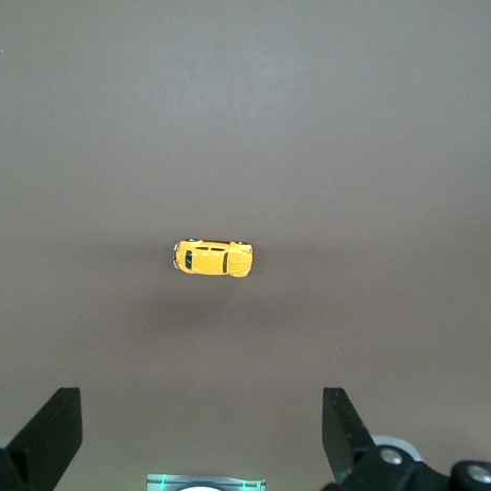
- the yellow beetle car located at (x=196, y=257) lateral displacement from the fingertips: 3.4 centimetres left.
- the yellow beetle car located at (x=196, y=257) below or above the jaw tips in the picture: Above.
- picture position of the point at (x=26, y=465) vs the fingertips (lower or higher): Lower.
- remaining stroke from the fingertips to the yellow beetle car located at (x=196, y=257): 39.3 centimetres.
